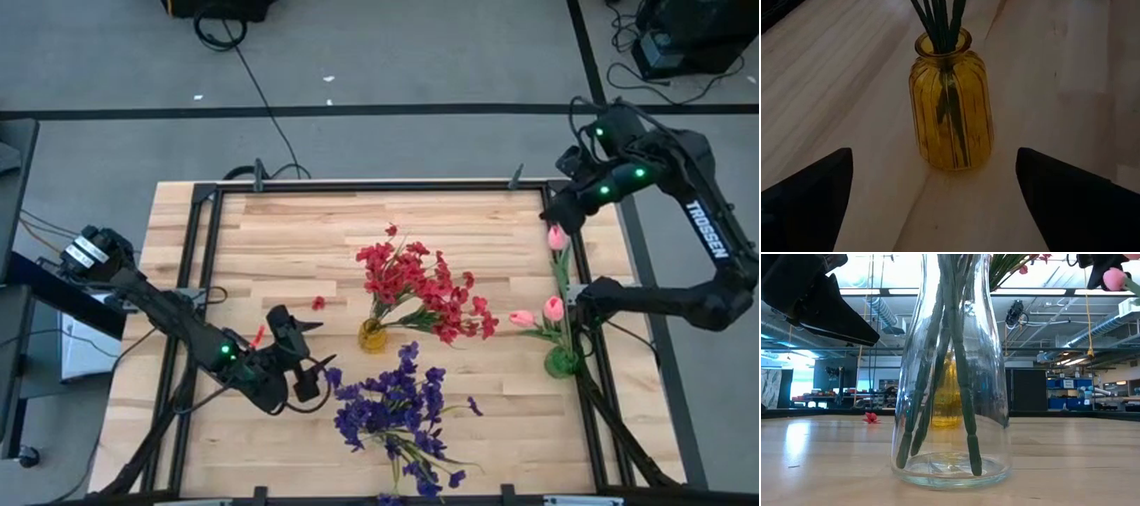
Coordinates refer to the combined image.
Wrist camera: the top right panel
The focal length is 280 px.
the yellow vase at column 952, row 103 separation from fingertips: 9.1 cm
